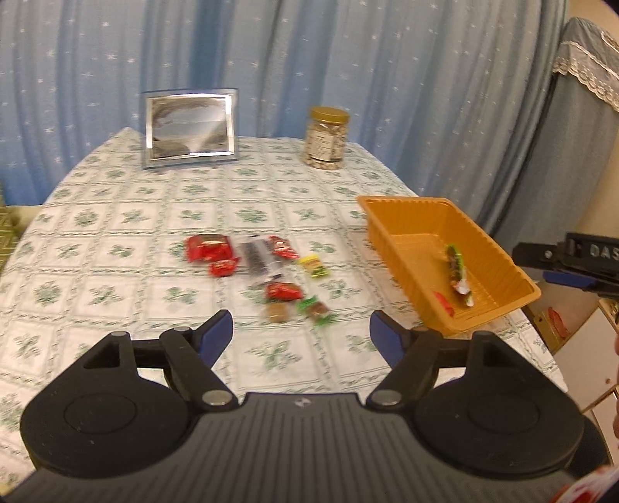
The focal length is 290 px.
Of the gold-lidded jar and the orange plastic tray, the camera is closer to the orange plastic tray.
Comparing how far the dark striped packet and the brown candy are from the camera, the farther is the dark striped packet.
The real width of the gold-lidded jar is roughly 10 cm.
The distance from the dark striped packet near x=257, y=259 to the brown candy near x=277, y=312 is 8 cm.
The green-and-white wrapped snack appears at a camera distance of 40 cm.
